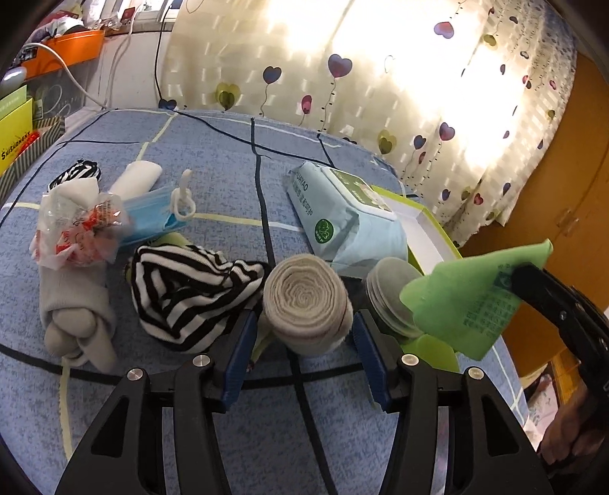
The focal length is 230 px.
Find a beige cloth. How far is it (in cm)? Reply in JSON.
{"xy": [307, 313], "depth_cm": 11.0}
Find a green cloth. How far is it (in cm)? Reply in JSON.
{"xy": [464, 305], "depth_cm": 10.4}
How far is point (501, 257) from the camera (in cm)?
9.0
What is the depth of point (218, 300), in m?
0.108
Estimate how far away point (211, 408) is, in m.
0.061
